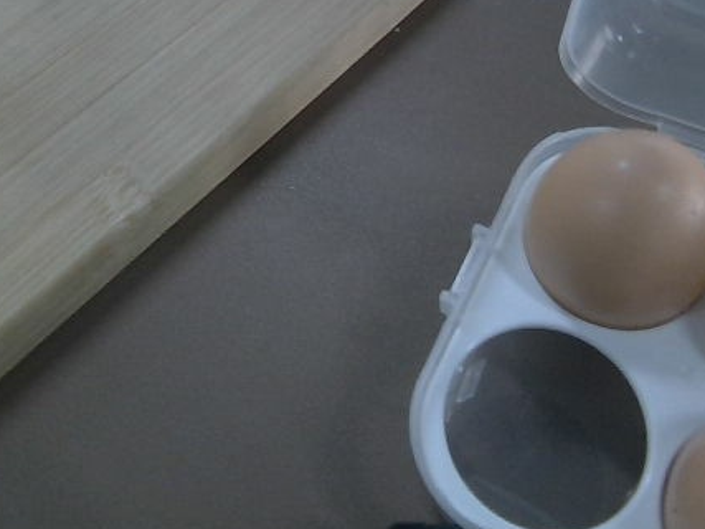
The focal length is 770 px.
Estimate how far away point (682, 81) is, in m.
0.243
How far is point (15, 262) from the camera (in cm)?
20.7
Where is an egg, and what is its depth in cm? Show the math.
Position in the image: (624, 228)
Endpoints: (610, 326), (638, 130)
Apparent span = sqrt((638 - 610)^2 + (326 - 130)^2) = 198 px
True span: about 4.5 cm
Distance from the camera = focal length * true span / apparent span = 770 * 4.5 / 198 = 17.5 cm
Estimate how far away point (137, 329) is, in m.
0.213
